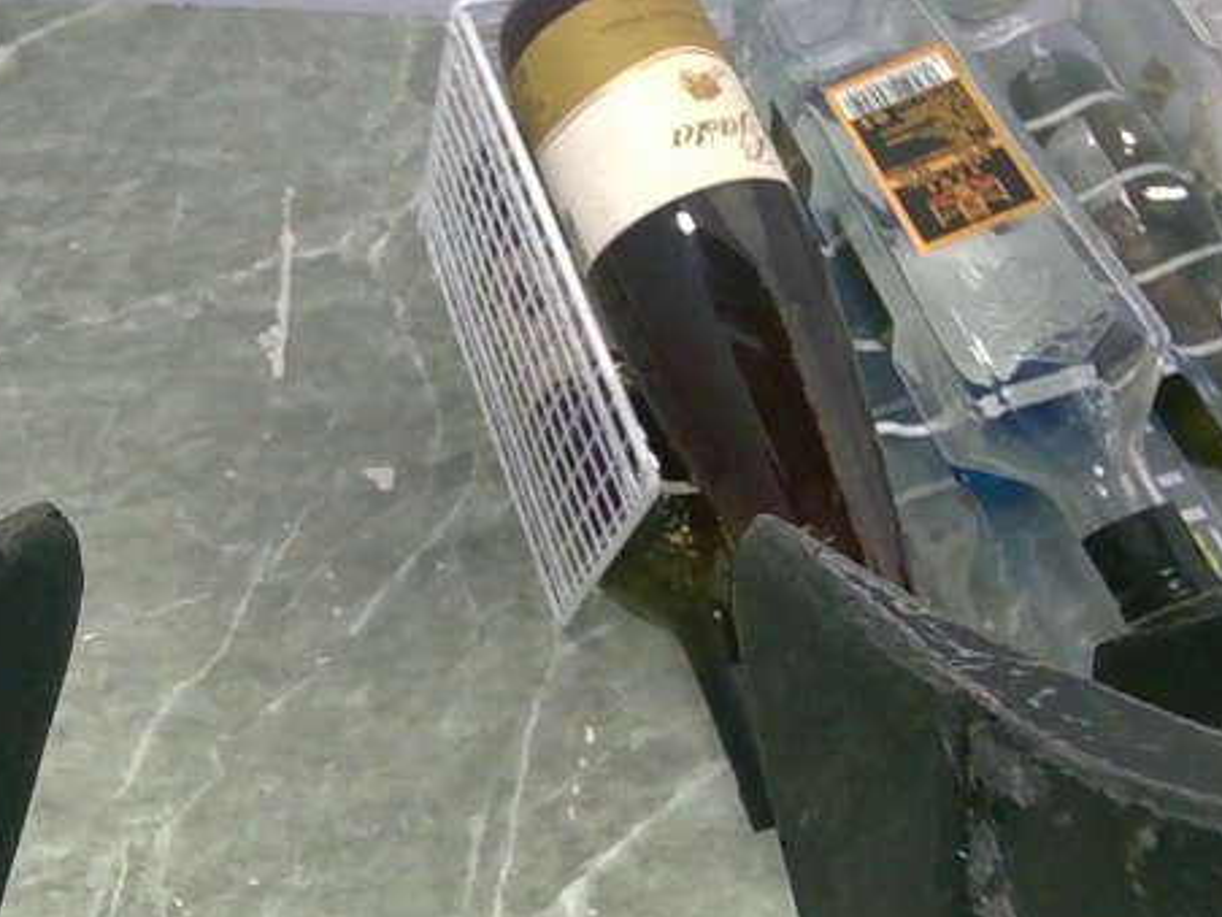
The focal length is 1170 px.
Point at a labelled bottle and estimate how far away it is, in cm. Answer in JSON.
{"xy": [671, 196], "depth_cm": 36.2}
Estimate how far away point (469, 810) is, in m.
0.439
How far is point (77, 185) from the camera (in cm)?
55.1
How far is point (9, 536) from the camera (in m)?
0.127
